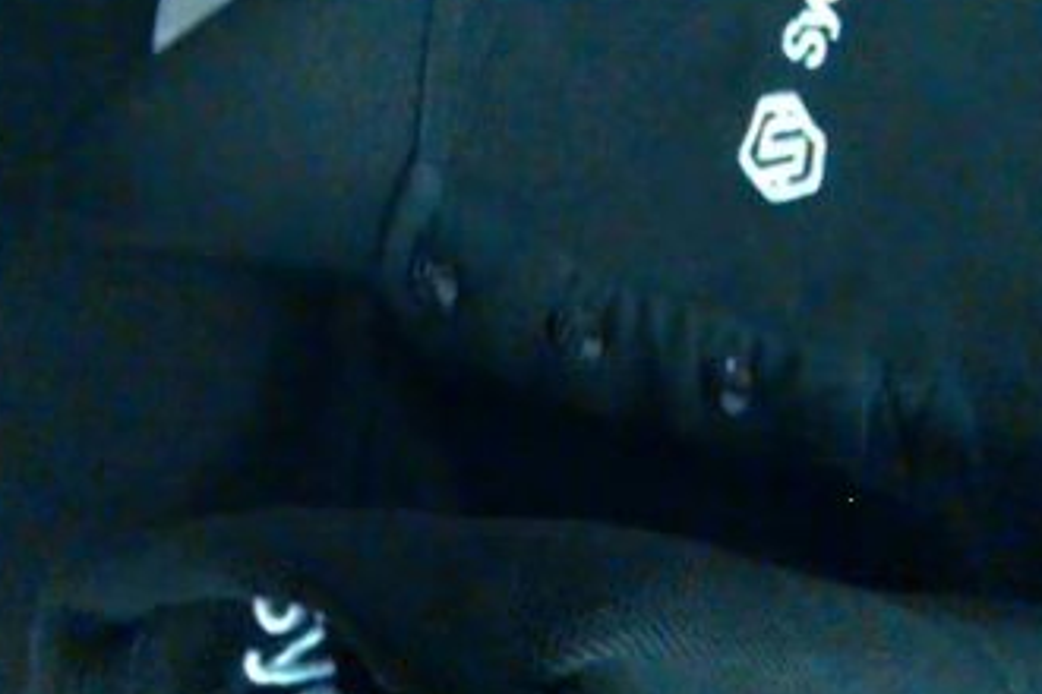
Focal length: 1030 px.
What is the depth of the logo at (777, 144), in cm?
23.5
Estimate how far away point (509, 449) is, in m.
0.20
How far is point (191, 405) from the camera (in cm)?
16.6
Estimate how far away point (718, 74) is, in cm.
21.9
